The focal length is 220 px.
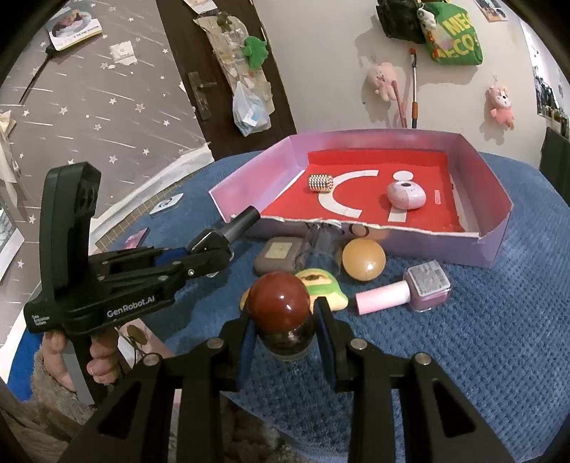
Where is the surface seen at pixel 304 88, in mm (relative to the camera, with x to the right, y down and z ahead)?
(129, -1083, 1197)

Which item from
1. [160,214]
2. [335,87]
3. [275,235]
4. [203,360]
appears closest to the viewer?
[203,360]

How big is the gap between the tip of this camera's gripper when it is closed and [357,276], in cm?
7.2

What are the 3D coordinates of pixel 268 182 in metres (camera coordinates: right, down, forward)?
(-0.028, -0.108, 0.354)

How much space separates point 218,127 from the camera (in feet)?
2.988

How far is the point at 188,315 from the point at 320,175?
0.252 meters

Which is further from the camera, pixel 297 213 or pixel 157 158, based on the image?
pixel 157 158

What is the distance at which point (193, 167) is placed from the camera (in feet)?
2.584

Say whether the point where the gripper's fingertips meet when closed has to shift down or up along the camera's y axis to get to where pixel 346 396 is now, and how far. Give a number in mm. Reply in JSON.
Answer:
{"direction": "down", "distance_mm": 59}

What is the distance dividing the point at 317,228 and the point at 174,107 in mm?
834

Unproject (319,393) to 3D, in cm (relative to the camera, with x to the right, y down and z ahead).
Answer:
(2.3, 9.6, 12.0)

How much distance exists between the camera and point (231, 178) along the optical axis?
28.2 centimetres

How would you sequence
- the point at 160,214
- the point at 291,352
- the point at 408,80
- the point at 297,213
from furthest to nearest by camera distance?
the point at 408,80 → the point at 160,214 → the point at 297,213 → the point at 291,352

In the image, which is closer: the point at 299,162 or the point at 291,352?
the point at 291,352

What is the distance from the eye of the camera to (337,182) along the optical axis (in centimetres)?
32.5

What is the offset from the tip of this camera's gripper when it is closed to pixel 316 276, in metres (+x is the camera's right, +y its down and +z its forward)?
(0.022, -0.015, 0.029)

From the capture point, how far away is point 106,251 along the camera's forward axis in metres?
0.555

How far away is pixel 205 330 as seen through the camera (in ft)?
0.607

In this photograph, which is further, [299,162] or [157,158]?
[157,158]

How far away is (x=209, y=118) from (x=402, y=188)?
968mm

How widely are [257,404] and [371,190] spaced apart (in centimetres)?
28.7

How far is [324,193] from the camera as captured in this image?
1.018ft

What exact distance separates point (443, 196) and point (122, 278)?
13.48 inches

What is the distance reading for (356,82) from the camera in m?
1.009

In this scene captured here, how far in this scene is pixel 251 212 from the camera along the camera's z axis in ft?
0.669

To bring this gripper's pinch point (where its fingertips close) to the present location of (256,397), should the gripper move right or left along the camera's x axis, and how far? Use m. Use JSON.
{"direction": "left", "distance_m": 0.021}

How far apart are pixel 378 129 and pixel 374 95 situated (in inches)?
43.47
